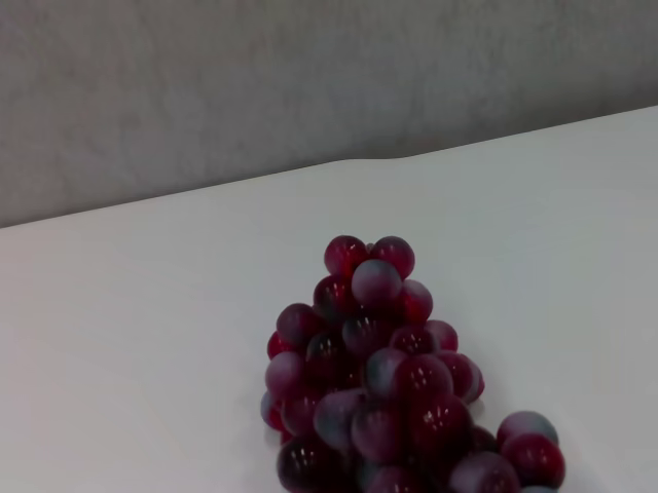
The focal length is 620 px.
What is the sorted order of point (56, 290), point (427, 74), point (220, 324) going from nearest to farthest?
point (220, 324) < point (56, 290) < point (427, 74)

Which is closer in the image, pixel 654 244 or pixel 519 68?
pixel 654 244

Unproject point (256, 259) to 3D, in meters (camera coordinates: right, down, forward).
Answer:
(-0.039, 0.006, 0.367)

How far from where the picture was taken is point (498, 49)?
45.2 cm

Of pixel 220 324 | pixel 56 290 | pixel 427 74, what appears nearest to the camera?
pixel 220 324

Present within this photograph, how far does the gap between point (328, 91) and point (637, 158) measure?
0.21 meters

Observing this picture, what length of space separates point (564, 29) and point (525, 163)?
4.43 inches

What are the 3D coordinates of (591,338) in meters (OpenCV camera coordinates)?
(0.113, 0.037, 0.265)

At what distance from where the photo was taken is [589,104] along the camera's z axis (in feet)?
1.60

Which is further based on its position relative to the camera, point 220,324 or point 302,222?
point 302,222

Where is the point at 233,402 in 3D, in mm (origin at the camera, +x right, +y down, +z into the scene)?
(-37, 65, 265)

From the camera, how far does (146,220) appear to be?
441 millimetres

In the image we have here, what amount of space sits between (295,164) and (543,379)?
0.28m

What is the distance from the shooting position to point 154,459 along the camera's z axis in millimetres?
244

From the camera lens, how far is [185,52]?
42.7cm

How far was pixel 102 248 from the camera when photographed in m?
0.41

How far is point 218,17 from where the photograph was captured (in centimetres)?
41.8

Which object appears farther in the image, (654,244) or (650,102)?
(650,102)

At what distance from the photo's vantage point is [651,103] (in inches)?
19.61

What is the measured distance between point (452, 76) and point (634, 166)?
141 mm

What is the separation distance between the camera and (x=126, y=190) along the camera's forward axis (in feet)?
1.55

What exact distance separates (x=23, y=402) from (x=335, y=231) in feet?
0.62

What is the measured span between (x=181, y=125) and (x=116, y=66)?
0.06 m
